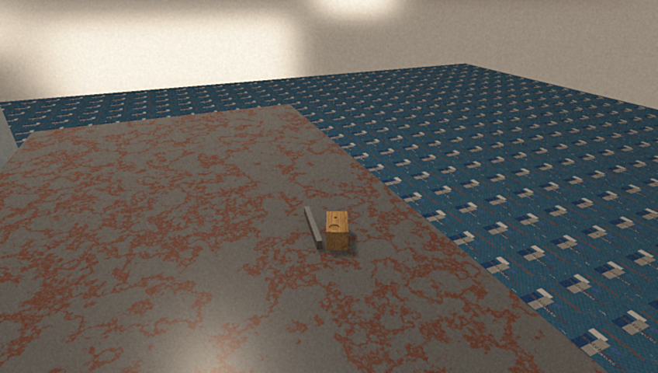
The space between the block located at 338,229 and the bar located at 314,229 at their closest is 0.3 inches.
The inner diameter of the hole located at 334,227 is 0.8 inches.
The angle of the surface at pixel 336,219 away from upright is 90 degrees.
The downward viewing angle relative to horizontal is 28 degrees.
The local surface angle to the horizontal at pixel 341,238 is 90 degrees.
